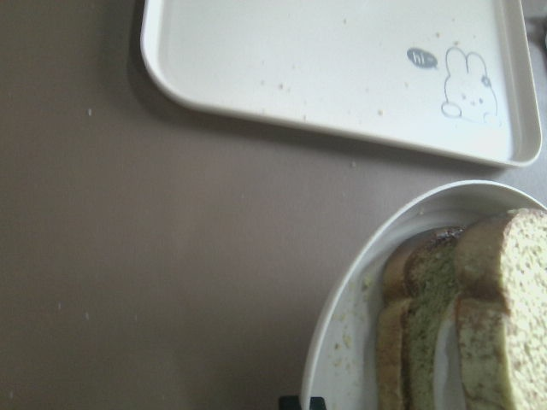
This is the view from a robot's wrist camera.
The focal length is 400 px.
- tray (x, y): x=325, y=60
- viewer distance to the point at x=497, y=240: 15.0 cm
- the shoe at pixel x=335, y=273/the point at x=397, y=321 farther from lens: no shoe visible
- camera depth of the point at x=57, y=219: 19.9 cm
